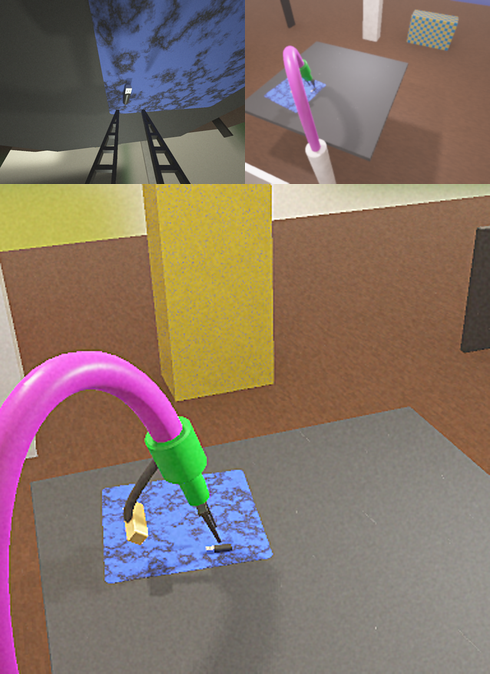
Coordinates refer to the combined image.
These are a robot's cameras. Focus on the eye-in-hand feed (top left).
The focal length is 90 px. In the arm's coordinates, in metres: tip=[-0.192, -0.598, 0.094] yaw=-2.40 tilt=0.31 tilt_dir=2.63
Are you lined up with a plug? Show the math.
Plug: at (127, 94)
Spot straight below the gripper: (128, 97)
Gap right in the picture ~ -0.002 m
Gap up in the picture ~ 0.007 m
Picture right, in the arm's axes = (cos(yaw), sin(yaw)) = (cos(-2.40), sin(-2.40)) = (-0.737, -0.675)
Picture up, in the arm's axes = (-sin(yaw), cos(yaw)) = (0.675, -0.737)
Move = gap right * picture right + gap up * picture up = -0.002 * (-0.737, -0.675) + 0.007 * (0.675, -0.737) = (0.006, -0.004) m
Target = tip + move = (-0.192, -0.598) + (0.006, -0.004) = (-0.186, -0.602) m
Distance to move = sqrt(0.006**2 + (-0.004)**2) = 0.007 m
Lined up (within 0.02 m)? 0.007 < 0.02, so yes
